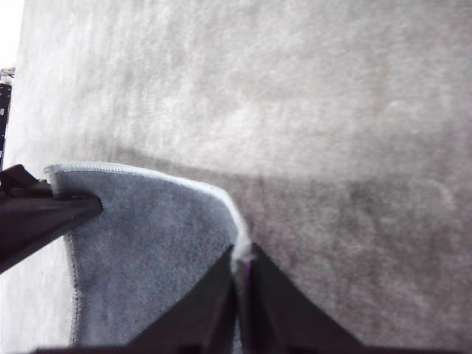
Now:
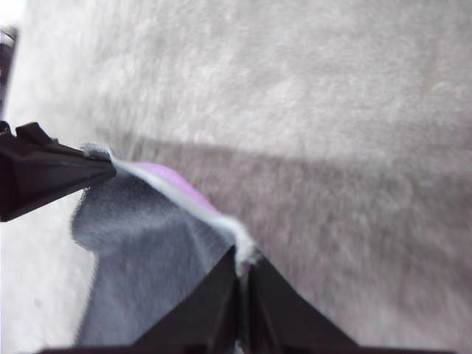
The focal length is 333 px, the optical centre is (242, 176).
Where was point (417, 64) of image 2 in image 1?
[368, 83]
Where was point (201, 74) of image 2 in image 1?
[165, 105]
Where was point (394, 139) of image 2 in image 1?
[351, 168]
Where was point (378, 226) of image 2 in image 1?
[343, 269]
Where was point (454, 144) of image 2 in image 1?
[415, 173]
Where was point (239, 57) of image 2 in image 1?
[198, 86]
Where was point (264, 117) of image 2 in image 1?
[224, 149]
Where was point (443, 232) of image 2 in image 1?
[412, 277]
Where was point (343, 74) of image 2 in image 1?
[295, 99]
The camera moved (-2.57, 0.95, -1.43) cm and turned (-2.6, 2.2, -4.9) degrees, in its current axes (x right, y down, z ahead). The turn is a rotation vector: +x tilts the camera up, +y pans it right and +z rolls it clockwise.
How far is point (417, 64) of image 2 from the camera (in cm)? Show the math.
Match in image 1: (368, 83)
Lens distortion: small
Without the rotation = (368, 83) rotated by (2.6, -2.2, 4.9) degrees = (363, 79)
Parallax in x = 363 - 417 = -54 px
Pixels from centre = 363 - 242 = 121 px
Depth = (focal length * move right - pixels from centre * move ahead) / parallax = (333 * (-2.57) - 121 * (-1.43)) / (-54) = (-855.81 - (-173.03)) / (-54) = -682.78 / (-54) = 12.6 cm
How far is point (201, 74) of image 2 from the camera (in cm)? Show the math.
Match in image 1: (165, 105)
Lens distortion: small
Without the rotation = (165, 105) rotated by (2.6, -2.2, 4.9) degrees = (158, 81)
Parallax in x = 158 - 201 = -43 px
Pixels from centre = 158 - 242 = -84 px
Depth = (focal length * move right - pixels from centre * move ahead) / parallax = (333 * (-2.57) - (-84) * (-1.43)) / (-43) = (-855.81 - 120.12) / (-43) = -975.93 / (-43) = 22.7 cm
